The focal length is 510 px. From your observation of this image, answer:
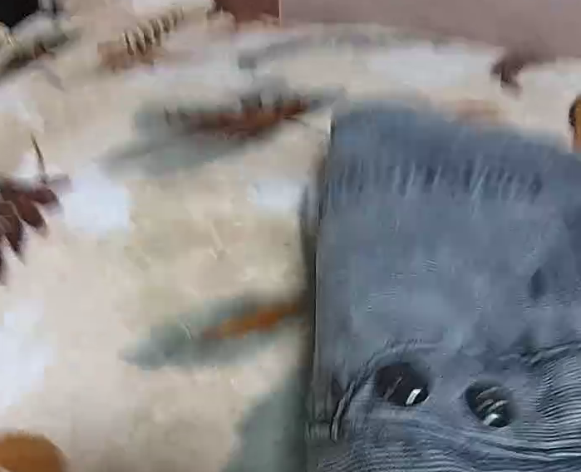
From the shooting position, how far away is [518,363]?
0.12 meters

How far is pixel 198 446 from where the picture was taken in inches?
6.05

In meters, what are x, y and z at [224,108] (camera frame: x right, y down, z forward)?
(-0.048, -0.092, 0.356)

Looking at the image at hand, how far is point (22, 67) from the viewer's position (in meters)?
0.49

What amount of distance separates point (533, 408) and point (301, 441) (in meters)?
0.08

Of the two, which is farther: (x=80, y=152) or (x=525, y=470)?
(x=80, y=152)

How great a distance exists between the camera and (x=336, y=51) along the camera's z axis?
0.45 meters

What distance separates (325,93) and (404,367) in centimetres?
28.6

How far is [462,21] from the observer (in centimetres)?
55.3

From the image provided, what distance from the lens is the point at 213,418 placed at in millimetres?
162

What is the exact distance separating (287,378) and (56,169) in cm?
22.2

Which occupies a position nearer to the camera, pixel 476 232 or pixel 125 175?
pixel 476 232

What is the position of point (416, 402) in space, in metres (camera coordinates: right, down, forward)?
(0.030, 0.040, 0.115)

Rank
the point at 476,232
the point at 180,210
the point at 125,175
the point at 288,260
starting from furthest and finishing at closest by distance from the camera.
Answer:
the point at 125,175 > the point at 180,210 > the point at 288,260 > the point at 476,232

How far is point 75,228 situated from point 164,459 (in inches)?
5.74

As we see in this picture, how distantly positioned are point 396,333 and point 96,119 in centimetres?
30.7

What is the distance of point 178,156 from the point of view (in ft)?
0.99

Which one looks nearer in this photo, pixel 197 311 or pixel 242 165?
pixel 197 311

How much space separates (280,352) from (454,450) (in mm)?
89

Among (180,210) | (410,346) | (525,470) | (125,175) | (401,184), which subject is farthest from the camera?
(125,175)

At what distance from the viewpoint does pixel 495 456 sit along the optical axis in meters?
0.10

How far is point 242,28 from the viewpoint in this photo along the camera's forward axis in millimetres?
526

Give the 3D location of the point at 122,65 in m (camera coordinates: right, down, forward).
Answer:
(-0.159, -0.168, 0.448)
